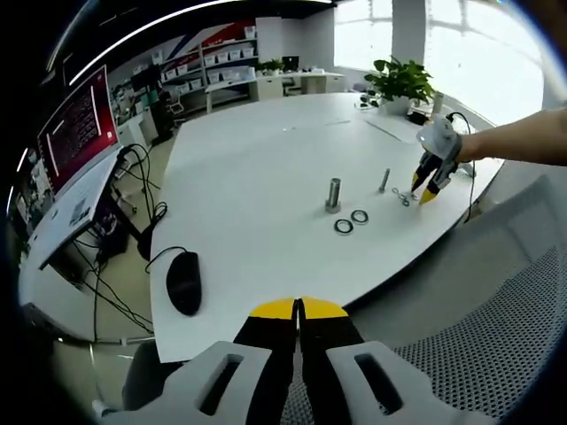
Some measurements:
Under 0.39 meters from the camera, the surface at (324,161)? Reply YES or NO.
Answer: NO.
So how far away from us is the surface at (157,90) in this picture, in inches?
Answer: 113.4 inches.
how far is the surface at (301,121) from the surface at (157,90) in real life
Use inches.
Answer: 189.0 inches.
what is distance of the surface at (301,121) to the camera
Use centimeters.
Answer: 70.7 centimeters.
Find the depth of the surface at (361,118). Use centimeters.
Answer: 75.2 centimeters.
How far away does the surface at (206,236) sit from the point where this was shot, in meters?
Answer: 0.337 meters.
